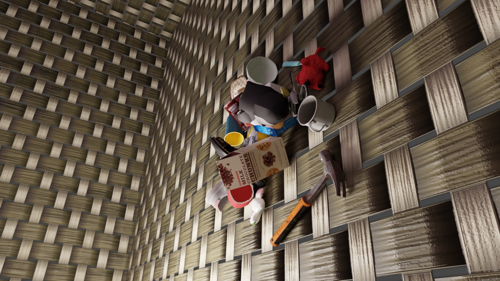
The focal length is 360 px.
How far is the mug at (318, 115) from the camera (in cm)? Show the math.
Edge pixels: (299, 107), (333, 122)
Real size ~ 10.1 cm
Size in the image = sqrt((333 - 299)**2 + (122 - 107)**2) = 37 px
Distance = focal length * real size / size in the image = 360 * 10.1 / 37 = 98.3 cm
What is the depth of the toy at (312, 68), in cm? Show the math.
Edge pixels: (321, 46), (310, 88)
Real size ~ 12.8 cm
Size in the image = sqrt((321 - 310)**2 + (88 - 46)**2) = 43 px
Distance = focal length * real size / size in the image = 360 * 12.8 / 43 = 107.2 cm
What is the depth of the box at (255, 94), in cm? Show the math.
Edge pixels: (248, 81), (278, 93)
Real size ~ 11.3 cm
Size in the image = sqrt((278 - 248)**2 + (93 - 81)**2) = 32 px
Distance = focal length * real size / size in the image = 360 * 11.3 / 32 = 127.1 cm
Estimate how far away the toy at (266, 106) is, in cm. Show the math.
Edge pixels: (239, 104), (288, 104)
Real size ~ 14.7 cm
Size in the image = 288 - 239 = 49 px
Distance = focal length * real size / size in the image = 360 * 14.7 / 49 = 108.0 cm
